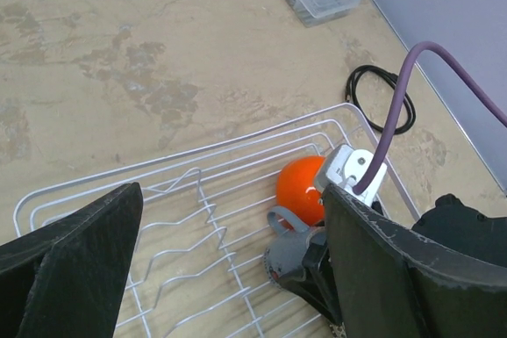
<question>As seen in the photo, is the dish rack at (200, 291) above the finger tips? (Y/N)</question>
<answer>N</answer>
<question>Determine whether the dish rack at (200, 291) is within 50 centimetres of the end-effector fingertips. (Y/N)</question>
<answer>Y</answer>
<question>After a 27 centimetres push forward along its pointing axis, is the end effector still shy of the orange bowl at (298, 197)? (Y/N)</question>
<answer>N</answer>
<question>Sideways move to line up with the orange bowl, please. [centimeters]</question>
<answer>Right: 6.7 centimetres</answer>
